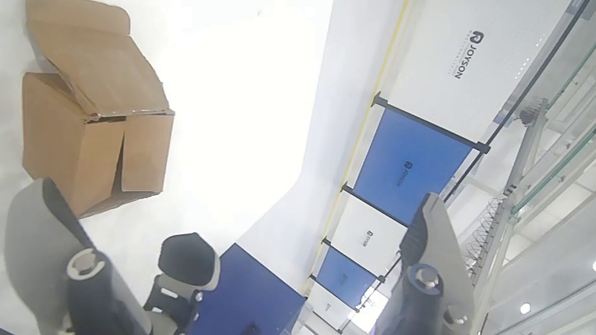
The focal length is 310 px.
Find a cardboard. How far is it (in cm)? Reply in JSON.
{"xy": [98, 119], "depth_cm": 20.2}
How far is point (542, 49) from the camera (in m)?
2.163
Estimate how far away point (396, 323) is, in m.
0.075
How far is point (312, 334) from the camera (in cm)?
612.9
